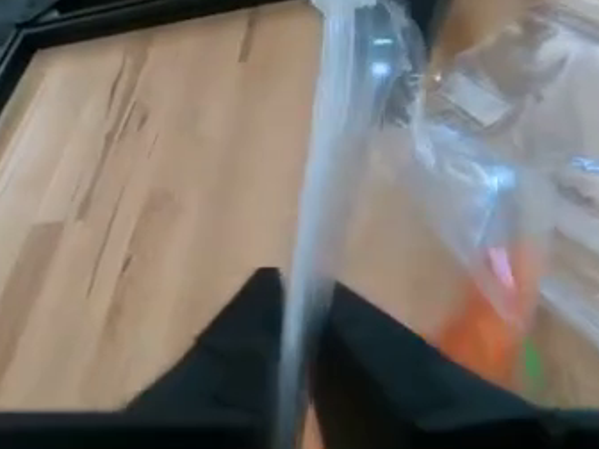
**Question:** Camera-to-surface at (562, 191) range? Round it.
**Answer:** 30 centimetres

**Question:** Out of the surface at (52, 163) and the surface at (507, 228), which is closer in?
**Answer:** The surface at (507, 228)

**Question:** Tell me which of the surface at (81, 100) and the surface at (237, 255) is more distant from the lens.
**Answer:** The surface at (81, 100)

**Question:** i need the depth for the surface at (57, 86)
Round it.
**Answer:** 49 centimetres

